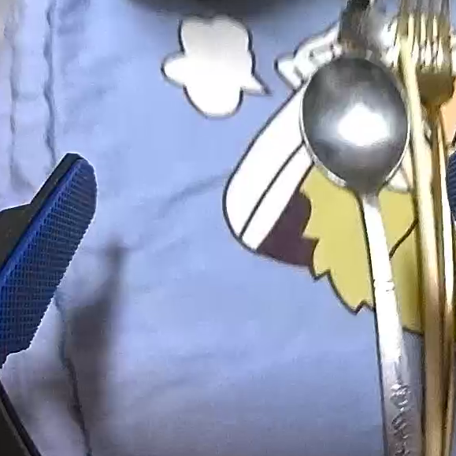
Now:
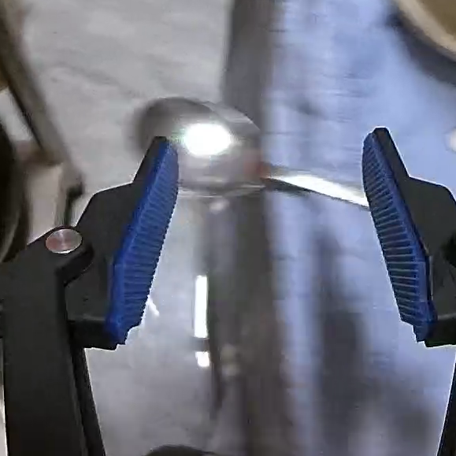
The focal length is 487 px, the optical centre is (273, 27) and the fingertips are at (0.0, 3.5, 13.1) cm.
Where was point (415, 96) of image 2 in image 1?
[123, 31]
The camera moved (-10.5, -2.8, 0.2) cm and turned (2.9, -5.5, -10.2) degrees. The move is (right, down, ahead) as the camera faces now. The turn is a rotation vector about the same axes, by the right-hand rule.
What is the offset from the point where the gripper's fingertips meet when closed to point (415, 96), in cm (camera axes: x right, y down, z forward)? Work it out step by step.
Match in image 1: (123, 31)
Lens distortion: small
With the camera's turn undone = (123, 31) rotated by (-2.9, 5.5, 10.2) degrees = (172, 33)
Shift in x = 172 − 415 = -243 px
Pixels from centre = 172 − 273 = -101 px
Depth = (focal length × move right − pixels from centre × move ahead) / shift = (487 × (-10.5) − (-101) × 0.2) / (-243) = (-5113.5 − (-20.2)) / (-243) = -5093.3 / (-243) = 21.0 cm
Right of the camera ≈ 6.3 cm
Down from the camera ≈ 3.1 cm
From the fingertips = (right, down, depth) − fingertips = (6.3, 3.1, 21.0) − (0.0, 3.5, 13.1) = (6.3, -0.4, 7.9) cm
Would closing now pinch that exact spot? no
